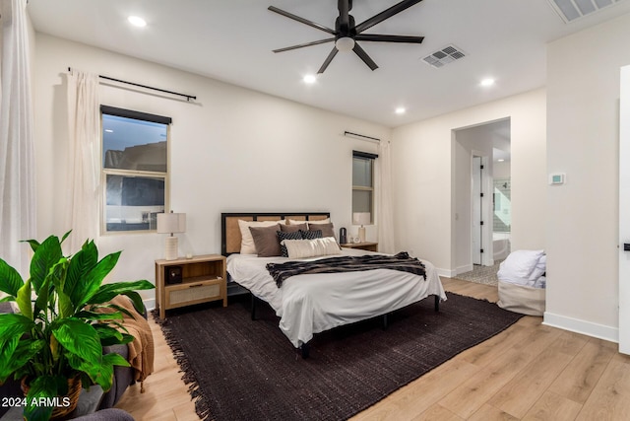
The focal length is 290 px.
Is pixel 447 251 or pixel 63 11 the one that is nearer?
pixel 63 11

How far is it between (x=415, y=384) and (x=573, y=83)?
322 centimetres

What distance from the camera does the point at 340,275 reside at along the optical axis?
265 centimetres

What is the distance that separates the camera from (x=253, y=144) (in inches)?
170

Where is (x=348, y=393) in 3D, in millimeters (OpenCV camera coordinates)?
(224, 1207, 1907)

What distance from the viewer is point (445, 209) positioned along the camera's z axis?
527 centimetres

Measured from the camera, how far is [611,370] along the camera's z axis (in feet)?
7.17

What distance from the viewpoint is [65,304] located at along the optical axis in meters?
1.04

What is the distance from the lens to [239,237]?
402 centimetres

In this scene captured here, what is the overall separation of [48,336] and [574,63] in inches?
174

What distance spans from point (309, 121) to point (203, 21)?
2.43m

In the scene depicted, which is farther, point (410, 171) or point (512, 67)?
point (410, 171)

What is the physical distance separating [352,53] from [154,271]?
11.3 feet

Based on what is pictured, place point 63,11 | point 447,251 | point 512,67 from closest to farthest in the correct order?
1. point 63,11
2. point 512,67
3. point 447,251

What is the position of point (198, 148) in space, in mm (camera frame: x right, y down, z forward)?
(-1539, -818, 3816)

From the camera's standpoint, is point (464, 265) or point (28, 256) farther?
point (464, 265)

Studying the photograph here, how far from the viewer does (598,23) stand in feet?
8.90

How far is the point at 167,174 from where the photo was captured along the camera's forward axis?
362cm

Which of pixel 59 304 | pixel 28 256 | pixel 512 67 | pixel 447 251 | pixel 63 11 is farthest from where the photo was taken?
pixel 447 251

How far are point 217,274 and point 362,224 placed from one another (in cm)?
271

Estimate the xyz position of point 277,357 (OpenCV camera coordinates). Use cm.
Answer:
(-31, 120, 237)

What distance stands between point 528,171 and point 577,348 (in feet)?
9.08

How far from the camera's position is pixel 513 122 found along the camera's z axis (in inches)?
175
